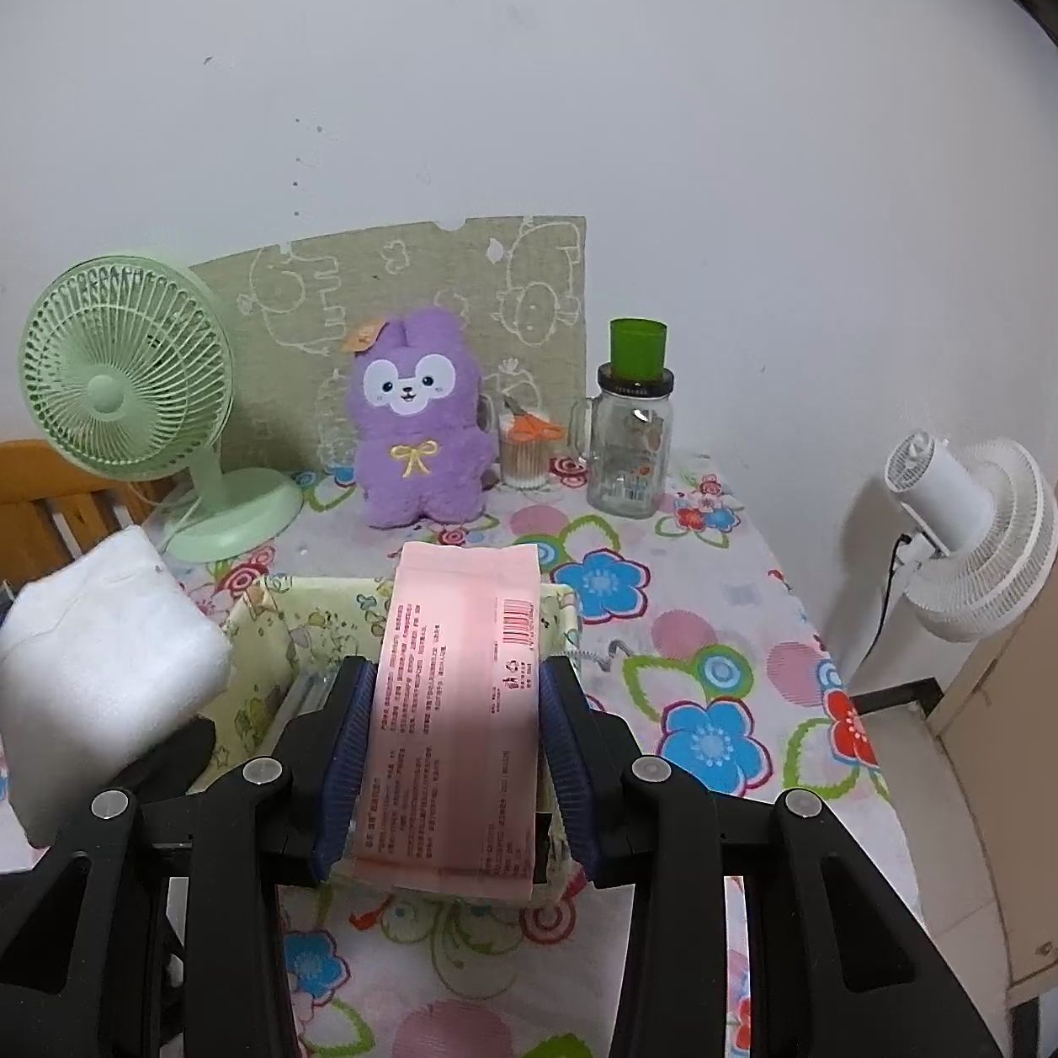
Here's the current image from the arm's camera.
Prompt: Give your best guess for how wide the purple plush toy is. Give it in inches. Answer in JSON.
Response: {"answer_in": 4.8}

Prompt: Can you measure the pale yellow-green fabric basket located at [289, 612] to the green desk fan located at [121, 384]? Give it in inches. Answer in JSON.
Response: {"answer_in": 9.3}

Prompt: Camera-wise, the green desk fan or the pink wrapped pack, which is closer? Answer in JSON.
Response: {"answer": "pink wrapped pack"}

Prompt: What is the distance between the camera and the pale yellow-green fabric basket? Give it in inches. Answer in JSON.
Response: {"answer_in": 12.4}

